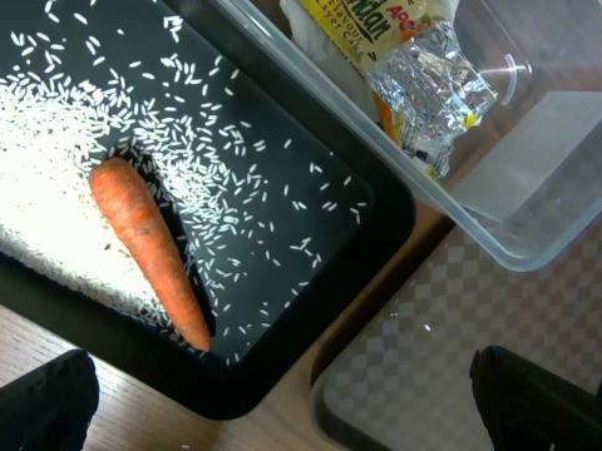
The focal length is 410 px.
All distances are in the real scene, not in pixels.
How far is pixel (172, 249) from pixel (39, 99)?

Just about 11.0 cm.

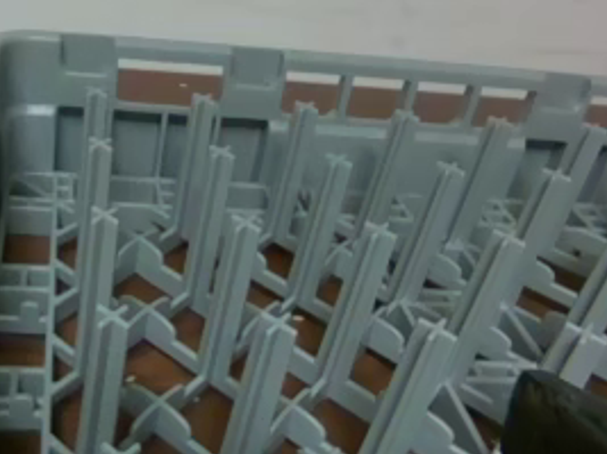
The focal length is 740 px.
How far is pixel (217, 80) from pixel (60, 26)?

Just about 21.7 cm.

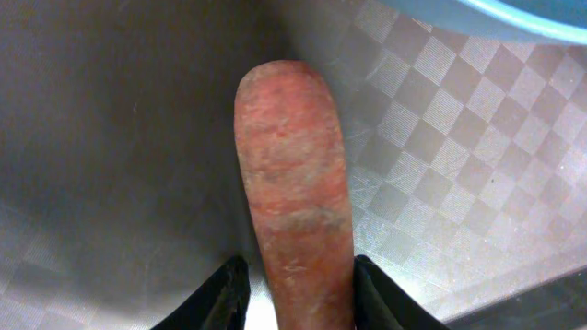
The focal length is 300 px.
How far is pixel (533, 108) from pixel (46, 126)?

Just about 16.0 cm.

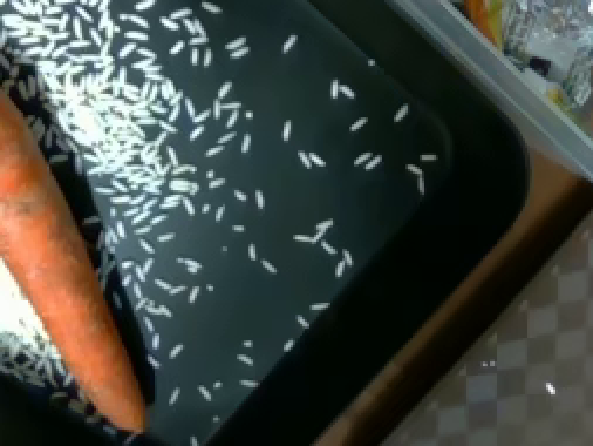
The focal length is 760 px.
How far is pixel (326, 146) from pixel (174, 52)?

Just about 6.1 cm.

